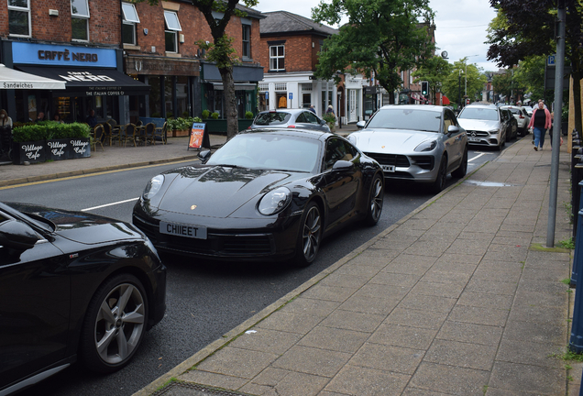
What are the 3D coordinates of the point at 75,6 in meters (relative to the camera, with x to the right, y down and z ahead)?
(-8.95, -7.93, 24.02)

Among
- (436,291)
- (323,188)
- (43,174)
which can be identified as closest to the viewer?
(436,291)

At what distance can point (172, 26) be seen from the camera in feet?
97.2

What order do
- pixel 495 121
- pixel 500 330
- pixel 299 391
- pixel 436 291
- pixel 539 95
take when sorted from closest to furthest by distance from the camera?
pixel 299 391 → pixel 500 330 → pixel 436 291 → pixel 495 121 → pixel 539 95

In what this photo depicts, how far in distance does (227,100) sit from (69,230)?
67.2 feet

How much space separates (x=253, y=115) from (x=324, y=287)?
3225 centimetres

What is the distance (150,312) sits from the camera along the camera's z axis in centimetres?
406

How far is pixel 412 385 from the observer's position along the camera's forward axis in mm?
3436

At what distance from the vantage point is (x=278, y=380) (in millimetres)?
3490

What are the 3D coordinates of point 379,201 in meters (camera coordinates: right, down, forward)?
(1.32, 0.05, 8.72)

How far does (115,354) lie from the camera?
3.76m

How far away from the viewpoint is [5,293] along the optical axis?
289 cm

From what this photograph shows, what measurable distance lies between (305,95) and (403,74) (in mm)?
28940

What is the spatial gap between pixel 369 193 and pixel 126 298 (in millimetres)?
4997

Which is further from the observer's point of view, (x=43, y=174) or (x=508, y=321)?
(x=43, y=174)

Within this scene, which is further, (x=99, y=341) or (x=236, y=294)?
(x=236, y=294)

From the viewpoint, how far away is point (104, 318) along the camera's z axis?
142 inches

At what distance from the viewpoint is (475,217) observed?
8.86 metres

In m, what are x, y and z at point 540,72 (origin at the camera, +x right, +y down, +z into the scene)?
(19.61, -9.86, 45.62)

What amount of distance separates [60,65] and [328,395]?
23.1 metres

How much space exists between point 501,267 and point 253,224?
2658 mm

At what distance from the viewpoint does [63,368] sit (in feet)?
10.8

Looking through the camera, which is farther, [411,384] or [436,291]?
[436,291]
